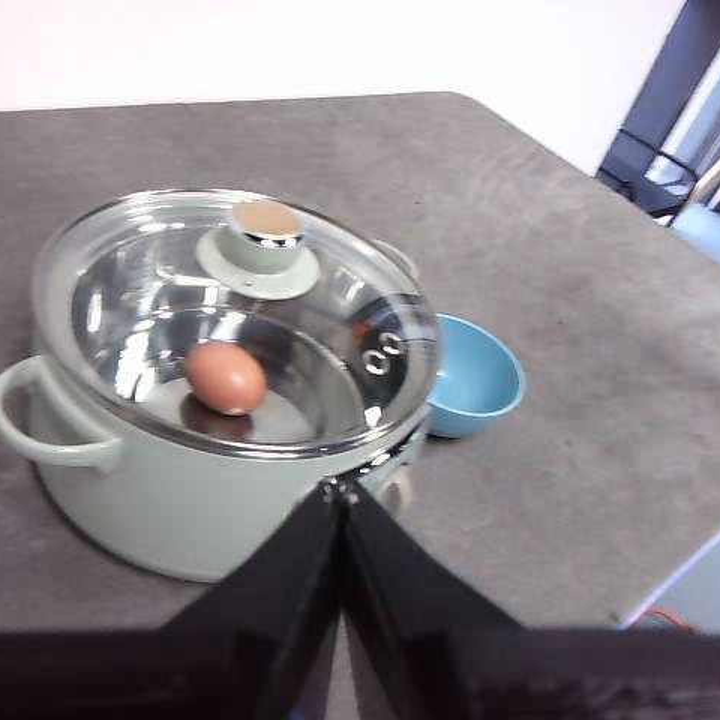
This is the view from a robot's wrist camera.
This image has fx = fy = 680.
Is the steamer closest to the right or left edge of the photo? Answer: left
Coming at the steamer from the side nearest the gripper: is that from the left or right in the image? Answer: right
If one sentence says the reddish-brown egg at pixel column 224, row 378 is not left of centre and another says the reddish-brown egg at pixel column 224, row 378 is not right of centre, which sentence is correct, the second or the first? Answer: the second
